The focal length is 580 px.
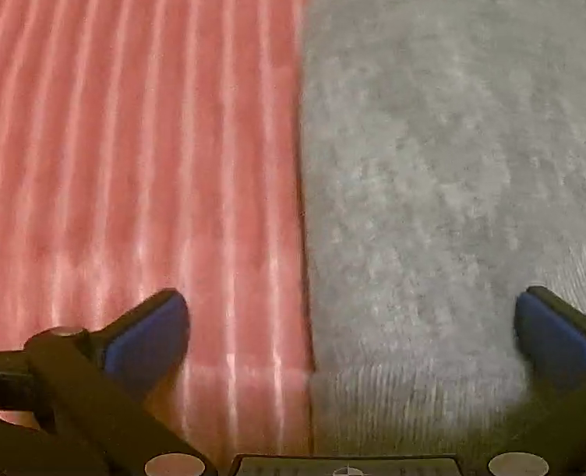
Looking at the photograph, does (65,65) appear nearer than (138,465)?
No

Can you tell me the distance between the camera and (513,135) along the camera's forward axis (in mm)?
148

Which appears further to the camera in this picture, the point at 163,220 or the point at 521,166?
the point at 163,220

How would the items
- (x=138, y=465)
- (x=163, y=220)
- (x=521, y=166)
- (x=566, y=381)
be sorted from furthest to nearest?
(x=163, y=220) > (x=521, y=166) > (x=566, y=381) > (x=138, y=465)

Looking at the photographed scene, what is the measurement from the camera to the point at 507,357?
0.13 metres

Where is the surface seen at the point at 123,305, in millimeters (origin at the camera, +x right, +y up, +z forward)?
(-51, -21, 169)

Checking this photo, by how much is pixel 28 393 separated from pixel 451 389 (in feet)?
0.29

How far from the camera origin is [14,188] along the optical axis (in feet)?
0.59

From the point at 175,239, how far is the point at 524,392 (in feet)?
0.37

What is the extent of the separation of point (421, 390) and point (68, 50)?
17.2cm

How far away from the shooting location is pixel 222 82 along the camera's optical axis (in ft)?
0.67

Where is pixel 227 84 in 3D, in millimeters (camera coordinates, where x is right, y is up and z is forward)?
(-24, 55, 205)

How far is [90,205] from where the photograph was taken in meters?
0.18

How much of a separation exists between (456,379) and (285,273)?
6.9 centimetres

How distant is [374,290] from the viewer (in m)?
0.14

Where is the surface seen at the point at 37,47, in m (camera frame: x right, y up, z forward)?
(-0.101, 0.070, 0.199)

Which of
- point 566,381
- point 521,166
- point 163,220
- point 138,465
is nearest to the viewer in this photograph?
point 138,465

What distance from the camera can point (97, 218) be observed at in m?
0.18

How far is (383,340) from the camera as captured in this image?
0.434 feet

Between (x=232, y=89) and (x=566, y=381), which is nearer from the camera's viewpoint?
(x=566, y=381)

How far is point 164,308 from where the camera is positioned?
13.0 cm

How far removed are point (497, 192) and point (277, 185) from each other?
0.247 ft

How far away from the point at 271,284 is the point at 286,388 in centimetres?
3.3
